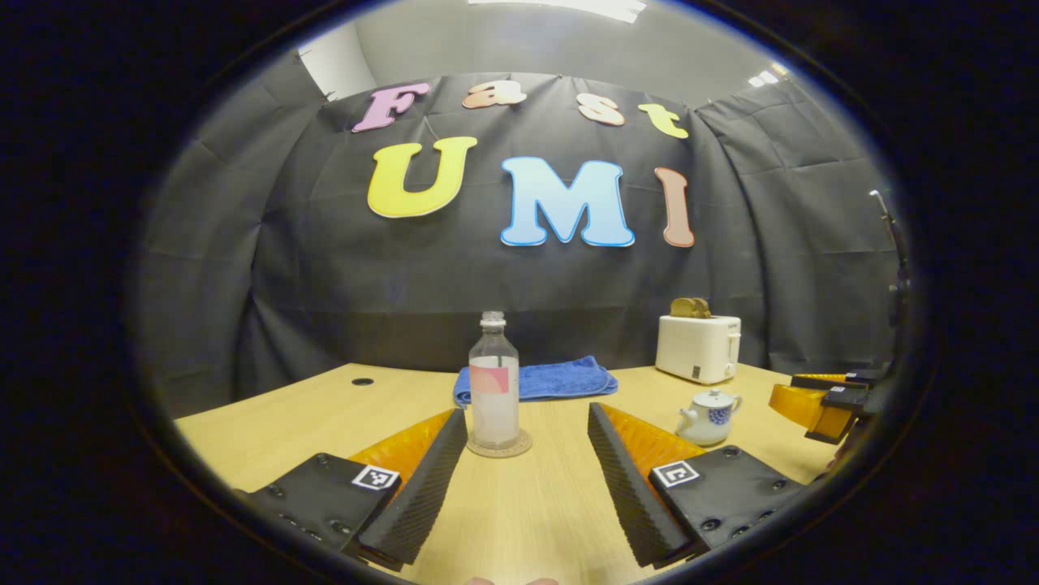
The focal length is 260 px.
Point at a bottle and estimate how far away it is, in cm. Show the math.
Location: (492, 354)
Endpoints: (470, 380), (517, 379)
Apparent span = √((517 - 470)² + (380 - 379)²) = 47 px
Actual span ≈ 5.9 cm
Distance = focal length · actual span / apparent span = 260 · 5.9 / 47 = 32.6 cm
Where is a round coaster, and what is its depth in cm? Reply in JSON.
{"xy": [524, 444], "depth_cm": 31.6}
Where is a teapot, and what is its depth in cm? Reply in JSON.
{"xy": [704, 425], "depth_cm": 23.3}
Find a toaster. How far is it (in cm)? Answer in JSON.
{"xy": [698, 342], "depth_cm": 49.0}
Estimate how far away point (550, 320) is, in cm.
65.8
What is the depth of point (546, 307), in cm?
65.6
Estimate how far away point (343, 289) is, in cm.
63.1
